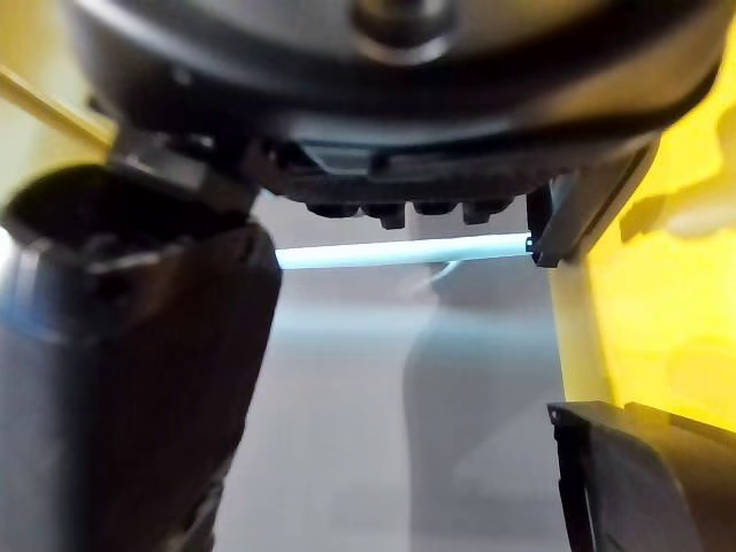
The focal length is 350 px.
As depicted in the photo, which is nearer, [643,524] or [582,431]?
[643,524]

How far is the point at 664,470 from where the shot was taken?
0.069 meters

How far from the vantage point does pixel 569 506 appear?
10.3 centimetres

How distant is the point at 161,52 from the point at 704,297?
98 mm

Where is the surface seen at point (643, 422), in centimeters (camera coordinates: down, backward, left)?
(3.7, -9.1, -7.0)

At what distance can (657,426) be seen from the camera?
0.085 meters

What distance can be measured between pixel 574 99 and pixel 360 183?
41mm

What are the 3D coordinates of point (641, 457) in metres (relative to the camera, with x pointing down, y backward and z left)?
(0.040, -0.079, -0.060)

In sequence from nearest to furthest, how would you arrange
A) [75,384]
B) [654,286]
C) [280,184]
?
1. [75,384]
2. [280,184]
3. [654,286]

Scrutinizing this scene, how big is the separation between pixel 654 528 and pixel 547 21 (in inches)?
3.62

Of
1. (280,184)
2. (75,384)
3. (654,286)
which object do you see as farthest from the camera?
(654,286)

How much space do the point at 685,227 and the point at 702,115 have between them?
37 mm

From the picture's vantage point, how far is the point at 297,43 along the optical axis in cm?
6.0

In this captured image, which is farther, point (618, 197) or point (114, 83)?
point (618, 197)

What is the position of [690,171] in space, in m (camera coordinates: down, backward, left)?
(-0.021, -0.067, -0.061)

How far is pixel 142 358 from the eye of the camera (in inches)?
1.54

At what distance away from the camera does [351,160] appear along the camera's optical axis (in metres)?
0.064

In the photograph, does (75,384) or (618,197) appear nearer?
(75,384)

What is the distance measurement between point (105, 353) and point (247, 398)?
0.093 feet

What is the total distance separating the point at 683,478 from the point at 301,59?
0.100 metres

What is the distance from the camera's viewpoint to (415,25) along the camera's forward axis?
0.059m

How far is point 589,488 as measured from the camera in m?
0.097

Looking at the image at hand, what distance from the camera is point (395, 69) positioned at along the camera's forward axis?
0.063m
